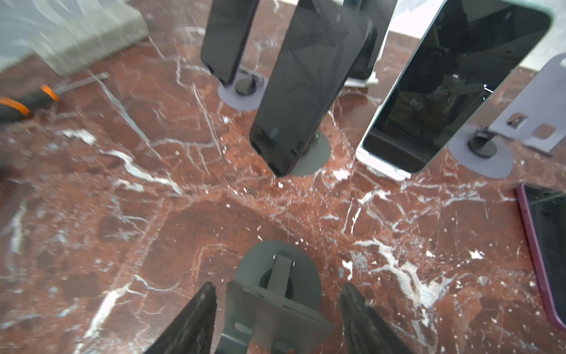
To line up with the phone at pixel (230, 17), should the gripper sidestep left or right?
Left.

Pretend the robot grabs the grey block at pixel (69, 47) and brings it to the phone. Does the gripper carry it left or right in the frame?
Right.

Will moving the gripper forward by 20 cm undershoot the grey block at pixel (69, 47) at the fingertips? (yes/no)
Yes.

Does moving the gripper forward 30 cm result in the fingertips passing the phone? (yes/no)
Yes.

